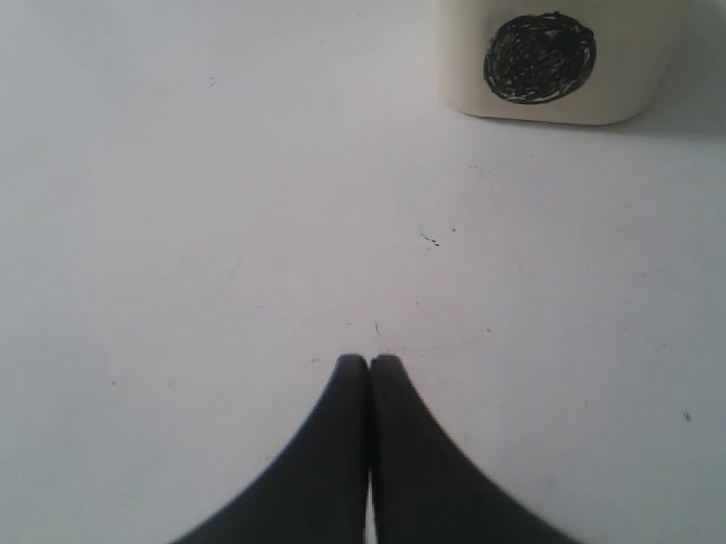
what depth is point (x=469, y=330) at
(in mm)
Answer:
291 millimetres
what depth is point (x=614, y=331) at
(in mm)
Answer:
289 millimetres
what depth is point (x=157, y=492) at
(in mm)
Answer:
238 millimetres
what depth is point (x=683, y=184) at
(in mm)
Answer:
370 millimetres
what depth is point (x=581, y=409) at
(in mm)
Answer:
257 millimetres
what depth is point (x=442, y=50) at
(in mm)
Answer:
413 millimetres
